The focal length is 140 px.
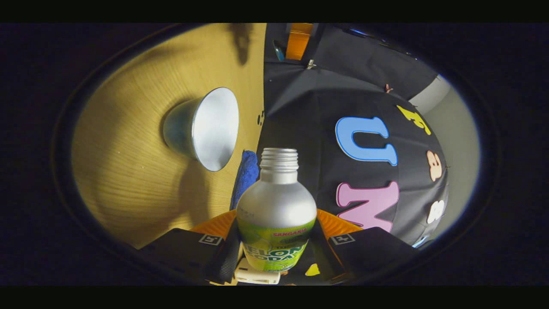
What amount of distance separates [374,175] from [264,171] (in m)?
0.582

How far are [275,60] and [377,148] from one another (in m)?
0.695

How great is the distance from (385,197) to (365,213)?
5.09 inches

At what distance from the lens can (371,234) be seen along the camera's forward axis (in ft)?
0.208

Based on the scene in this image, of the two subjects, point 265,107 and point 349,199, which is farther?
point 265,107

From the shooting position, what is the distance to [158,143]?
0.080 metres

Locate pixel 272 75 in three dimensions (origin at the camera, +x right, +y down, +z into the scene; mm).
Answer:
(-15, -463, 557)

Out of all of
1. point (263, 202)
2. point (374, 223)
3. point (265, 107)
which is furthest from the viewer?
point (265, 107)

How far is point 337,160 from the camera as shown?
54.0cm

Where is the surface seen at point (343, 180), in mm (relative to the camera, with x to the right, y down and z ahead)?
(277, 103, 503)

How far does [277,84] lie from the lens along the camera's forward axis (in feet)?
1.880

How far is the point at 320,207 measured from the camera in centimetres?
48.1

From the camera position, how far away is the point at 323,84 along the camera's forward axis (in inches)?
20.75

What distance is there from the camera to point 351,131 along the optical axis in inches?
21.35

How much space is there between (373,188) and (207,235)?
1.976ft

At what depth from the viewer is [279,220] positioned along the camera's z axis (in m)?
0.082

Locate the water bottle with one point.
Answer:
[276, 214]

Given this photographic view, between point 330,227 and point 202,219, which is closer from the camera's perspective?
point 330,227
